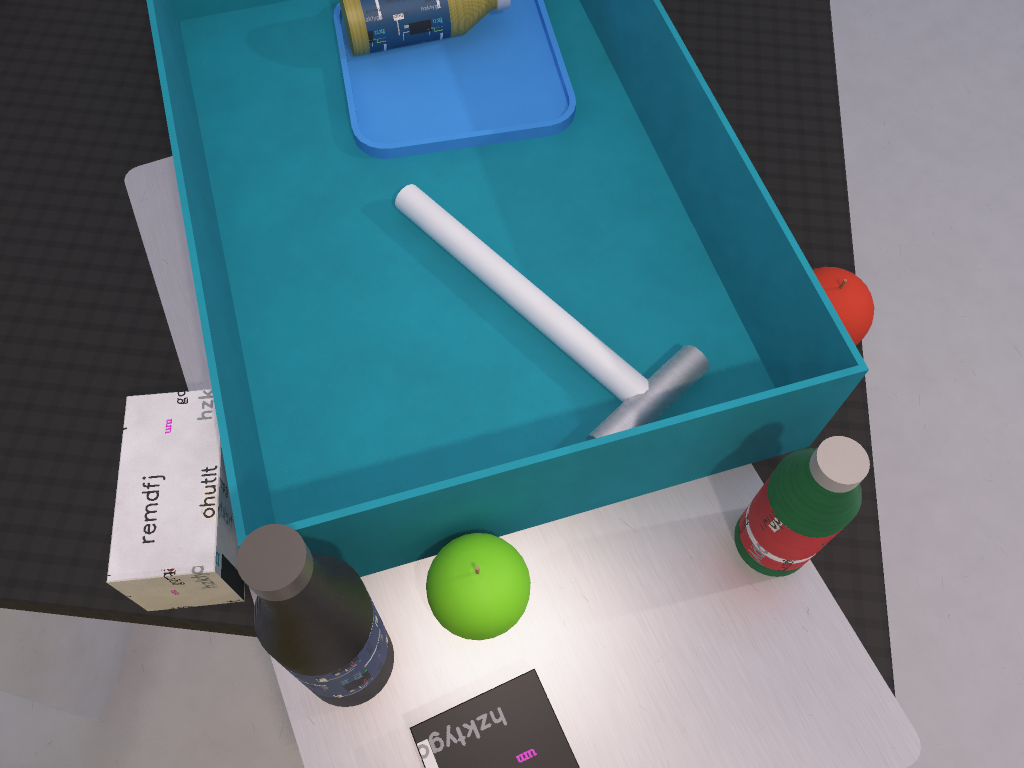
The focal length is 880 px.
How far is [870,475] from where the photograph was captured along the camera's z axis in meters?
0.654

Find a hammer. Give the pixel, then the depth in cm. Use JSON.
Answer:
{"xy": [560, 323], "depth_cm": 67.8}

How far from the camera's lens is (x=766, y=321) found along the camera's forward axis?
0.669 metres

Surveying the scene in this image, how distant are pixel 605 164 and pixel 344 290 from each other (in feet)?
0.857

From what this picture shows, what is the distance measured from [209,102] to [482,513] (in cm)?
49.7

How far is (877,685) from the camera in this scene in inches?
22.95

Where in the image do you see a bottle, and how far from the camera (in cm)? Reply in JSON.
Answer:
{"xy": [802, 506], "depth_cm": 52.3}

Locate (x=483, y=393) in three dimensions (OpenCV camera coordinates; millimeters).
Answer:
(-22, 7, 677)

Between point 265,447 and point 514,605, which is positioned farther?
point 265,447

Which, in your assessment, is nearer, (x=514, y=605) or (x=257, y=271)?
(x=514, y=605)

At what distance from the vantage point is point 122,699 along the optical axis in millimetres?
1284

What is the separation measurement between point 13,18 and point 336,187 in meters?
0.400

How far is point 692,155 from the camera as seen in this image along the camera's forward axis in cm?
72.2

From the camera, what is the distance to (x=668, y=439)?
558mm

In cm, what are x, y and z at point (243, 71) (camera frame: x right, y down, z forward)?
(-25.5, -29.7, 83.4)

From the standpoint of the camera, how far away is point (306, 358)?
2.260 feet

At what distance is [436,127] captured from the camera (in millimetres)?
801

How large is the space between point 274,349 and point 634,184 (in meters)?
0.342

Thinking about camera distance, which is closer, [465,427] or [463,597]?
[463,597]
